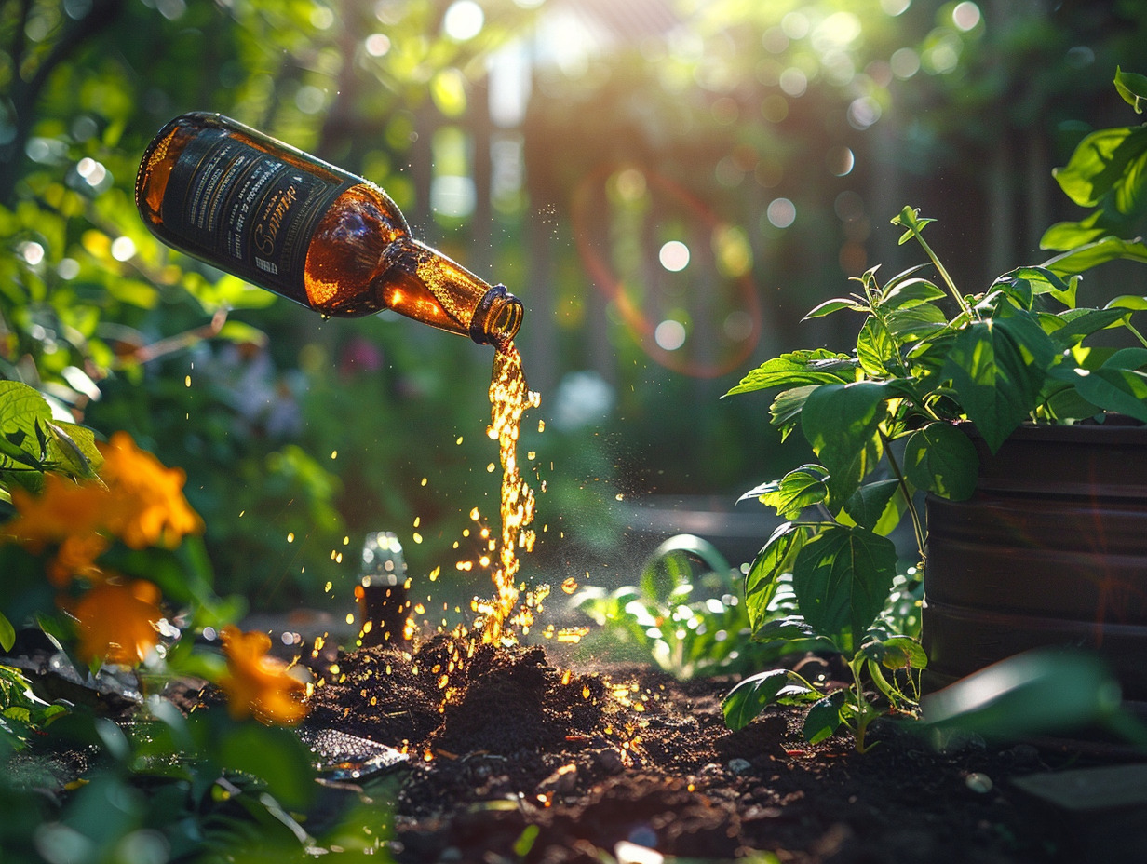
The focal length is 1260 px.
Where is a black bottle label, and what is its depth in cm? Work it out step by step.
Location: (247, 211)
Edges: (176, 163), (306, 248)
Size in the image = √((306 − 176)² + (248 − 163)²) = 155 px
True size ≈ 8.5 cm
Depth = focal length × true size / size in the image = 1260 × 8.5 / 155 = 69.1 cm
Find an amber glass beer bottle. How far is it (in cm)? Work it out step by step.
Location: (304, 228)
Edges: (146, 156), (518, 325)
Size in the image = √((518 − 146)² + (325 − 156)²) = 409 px
True size ≈ 23.9 cm
Depth = focal length × true size / size in the image = 1260 × 23.9 / 409 = 73.6 cm
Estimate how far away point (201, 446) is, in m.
1.034
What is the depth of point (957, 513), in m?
0.588
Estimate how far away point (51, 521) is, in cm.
44.3
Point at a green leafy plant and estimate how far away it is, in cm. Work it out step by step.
Location: (677, 614)
Edges: (572, 602), (782, 614)
Size in the image = √((782 − 572)² + (614 − 602)²) = 210 px
True size ≈ 13.9 cm
Depth = focal length × true size / size in the image = 1260 × 13.9 / 210 = 83.4 cm
